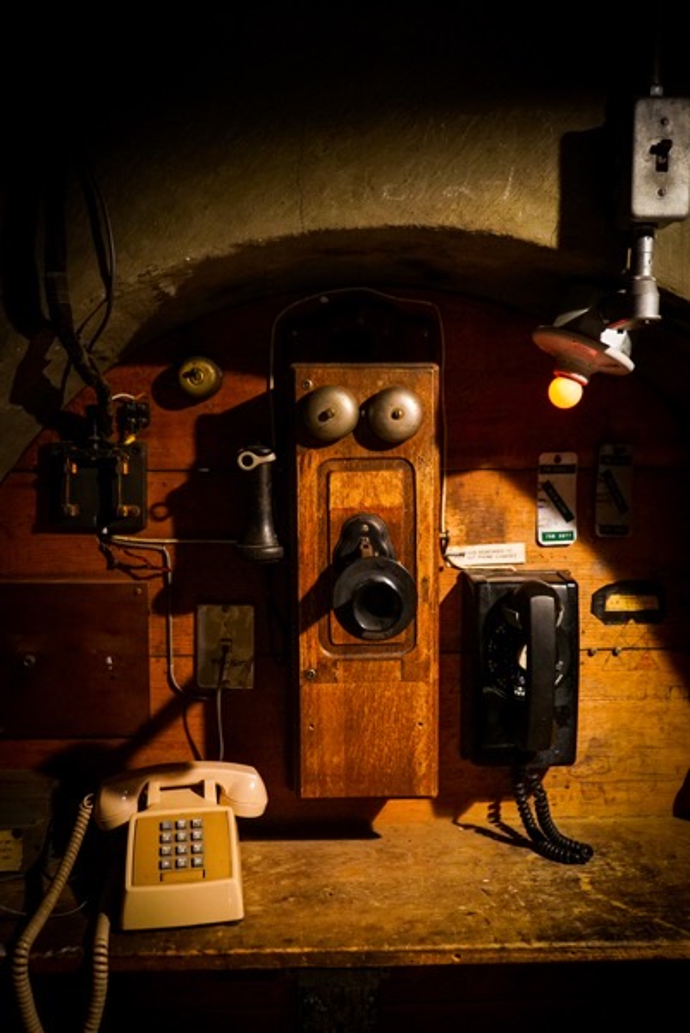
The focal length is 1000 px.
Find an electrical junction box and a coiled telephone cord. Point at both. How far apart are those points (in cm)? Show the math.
Electrical junction box: pixel (95, 488), depth ≈ 139.6 cm
Coiled telephone cord: pixel (38, 925), depth ≈ 118.9 cm
Gap across the image ≈ 52.4 cm
Depth gap = 139.6 − 118.9 = 20.7 cm
Total distance = √(gap across the image² + depth gap²) = √(52.4² + 20.7²) = 56.3 cm
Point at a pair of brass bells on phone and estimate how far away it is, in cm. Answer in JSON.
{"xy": [375, 410], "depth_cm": 123.7}
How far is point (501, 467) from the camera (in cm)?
143.2
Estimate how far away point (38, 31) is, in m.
1.175
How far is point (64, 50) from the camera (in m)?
1.174
